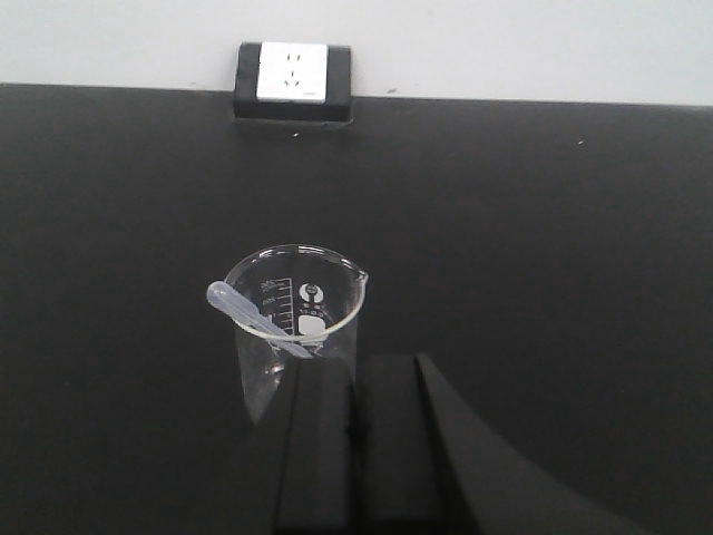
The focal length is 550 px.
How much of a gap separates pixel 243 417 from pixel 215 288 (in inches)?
5.02

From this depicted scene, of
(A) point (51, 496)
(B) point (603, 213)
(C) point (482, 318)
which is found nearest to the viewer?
(A) point (51, 496)

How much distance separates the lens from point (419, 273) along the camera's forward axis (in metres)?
0.466

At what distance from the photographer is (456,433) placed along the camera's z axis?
0.085 metres

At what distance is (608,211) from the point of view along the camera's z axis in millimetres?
551

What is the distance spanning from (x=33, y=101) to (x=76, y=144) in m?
0.153

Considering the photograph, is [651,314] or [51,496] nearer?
[51,496]

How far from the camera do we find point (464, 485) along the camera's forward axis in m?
0.071

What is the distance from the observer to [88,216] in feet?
1.699

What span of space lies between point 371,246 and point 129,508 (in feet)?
0.910

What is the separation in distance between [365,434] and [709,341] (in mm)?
413

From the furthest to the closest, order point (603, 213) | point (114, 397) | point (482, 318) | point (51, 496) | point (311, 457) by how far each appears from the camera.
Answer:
point (603, 213) > point (482, 318) > point (114, 397) > point (51, 496) > point (311, 457)

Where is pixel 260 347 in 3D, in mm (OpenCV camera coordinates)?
(-49, 50, 281)

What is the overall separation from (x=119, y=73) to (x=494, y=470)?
0.809 meters

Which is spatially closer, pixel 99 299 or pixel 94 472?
pixel 94 472

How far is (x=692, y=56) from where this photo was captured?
732 millimetres

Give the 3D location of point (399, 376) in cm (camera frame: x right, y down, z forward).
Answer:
(0.8, 2.4, 10.5)

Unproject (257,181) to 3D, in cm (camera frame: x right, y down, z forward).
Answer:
(-10.4, -7.3, 58.0)

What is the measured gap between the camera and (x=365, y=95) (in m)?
0.772

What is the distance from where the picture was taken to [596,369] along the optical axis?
0.387 m

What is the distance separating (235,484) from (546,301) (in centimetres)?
40.3

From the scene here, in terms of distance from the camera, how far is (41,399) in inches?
13.92

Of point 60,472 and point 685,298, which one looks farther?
point 685,298
